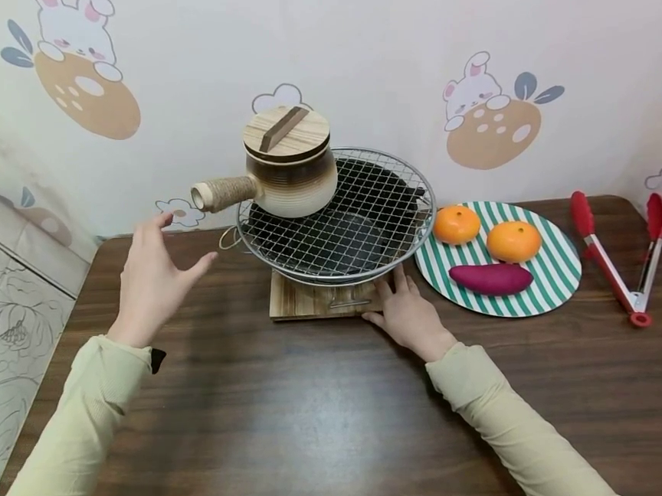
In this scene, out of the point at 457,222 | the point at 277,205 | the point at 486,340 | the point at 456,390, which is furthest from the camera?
the point at 457,222

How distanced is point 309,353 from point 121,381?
0.270m

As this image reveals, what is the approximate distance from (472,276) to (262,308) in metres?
0.327

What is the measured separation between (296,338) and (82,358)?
0.294 m

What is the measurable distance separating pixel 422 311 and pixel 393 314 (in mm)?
38

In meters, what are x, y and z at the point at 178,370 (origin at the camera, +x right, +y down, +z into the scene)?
(-0.227, 0.202, 0.513)

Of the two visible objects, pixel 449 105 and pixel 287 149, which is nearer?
pixel 287 149

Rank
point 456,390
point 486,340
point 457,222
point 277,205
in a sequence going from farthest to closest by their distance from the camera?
point 457,222 → point 486,340 → point 277,205 → point 456,390

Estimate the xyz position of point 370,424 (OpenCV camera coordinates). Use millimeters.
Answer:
(52, 256, 462)

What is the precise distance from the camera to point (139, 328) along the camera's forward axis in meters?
0.336

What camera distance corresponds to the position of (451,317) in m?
0.536

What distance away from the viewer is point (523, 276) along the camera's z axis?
534 millimetres

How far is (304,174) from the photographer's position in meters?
0.422

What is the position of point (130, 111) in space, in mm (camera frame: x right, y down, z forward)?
(-264, -199, 462)

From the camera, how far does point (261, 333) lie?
1.803 ft

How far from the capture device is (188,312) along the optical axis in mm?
571

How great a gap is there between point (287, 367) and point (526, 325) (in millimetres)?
351

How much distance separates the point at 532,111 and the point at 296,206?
1.226 ft

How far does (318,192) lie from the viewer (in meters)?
0.441

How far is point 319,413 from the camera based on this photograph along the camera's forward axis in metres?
0.473

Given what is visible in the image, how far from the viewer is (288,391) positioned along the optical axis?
491 mm

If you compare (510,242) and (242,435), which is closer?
(242,435)
